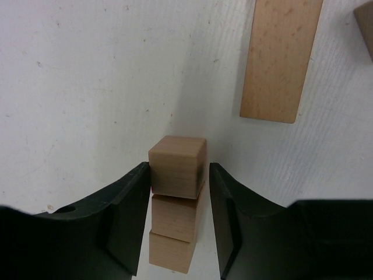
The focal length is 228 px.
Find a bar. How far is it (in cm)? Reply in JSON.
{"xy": [282, 58], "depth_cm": 11.8}
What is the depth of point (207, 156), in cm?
16.0
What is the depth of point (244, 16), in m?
0.13
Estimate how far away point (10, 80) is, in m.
0.18
